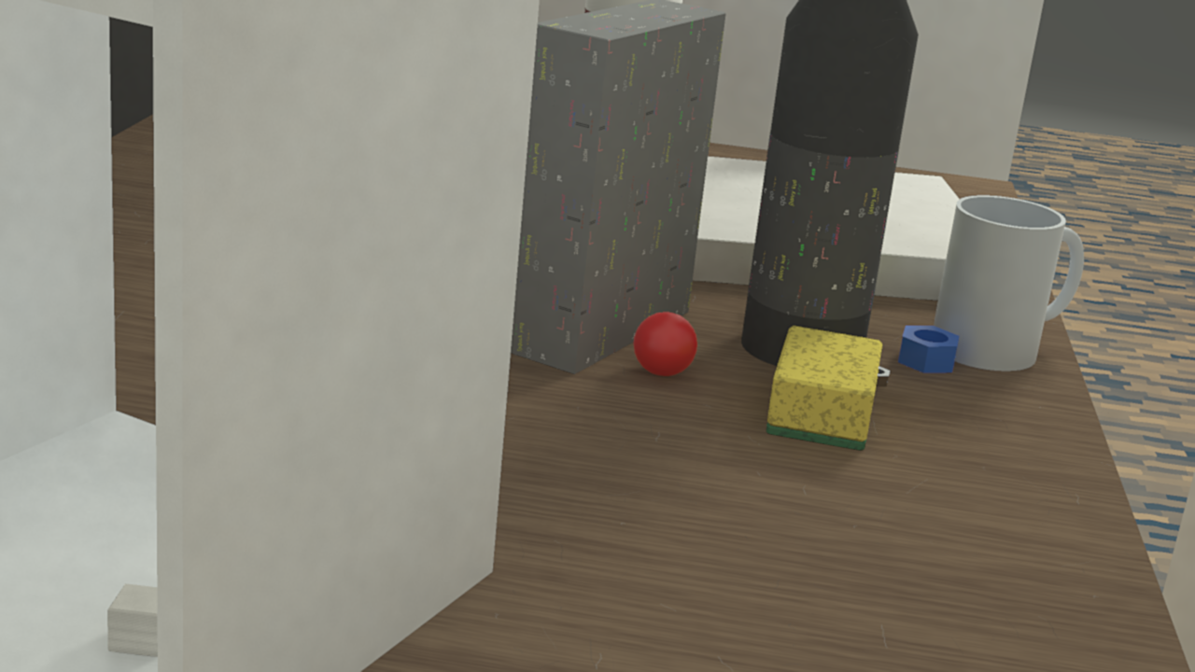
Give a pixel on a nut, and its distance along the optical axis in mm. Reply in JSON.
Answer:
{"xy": [928, 349], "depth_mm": 1117}

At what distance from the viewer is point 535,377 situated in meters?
1.05

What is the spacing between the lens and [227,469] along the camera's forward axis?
59.5 centimetres

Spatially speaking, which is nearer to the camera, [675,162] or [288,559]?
[288,559]

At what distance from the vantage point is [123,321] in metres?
1.07

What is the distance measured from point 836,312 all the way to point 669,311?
13.2cm

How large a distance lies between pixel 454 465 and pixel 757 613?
0.17 m

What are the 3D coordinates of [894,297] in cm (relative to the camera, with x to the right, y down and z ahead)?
(23.6, -3.1, 126.8)

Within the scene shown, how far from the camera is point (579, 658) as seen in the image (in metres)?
0.75

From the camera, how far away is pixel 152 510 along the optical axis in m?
0.81

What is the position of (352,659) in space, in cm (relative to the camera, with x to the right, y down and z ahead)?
(-10.9, 14.5, 71.3)

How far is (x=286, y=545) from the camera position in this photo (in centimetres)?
64.2

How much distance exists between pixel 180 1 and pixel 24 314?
378 millimetres

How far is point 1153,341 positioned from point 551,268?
2.97m

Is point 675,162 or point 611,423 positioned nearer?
point 611,423

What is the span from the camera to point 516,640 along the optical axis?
75.8 cm

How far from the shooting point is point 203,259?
0.55m

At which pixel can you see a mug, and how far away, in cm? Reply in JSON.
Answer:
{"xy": [1004, 279], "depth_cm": 111.7}

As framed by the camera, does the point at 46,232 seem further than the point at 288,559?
Yes
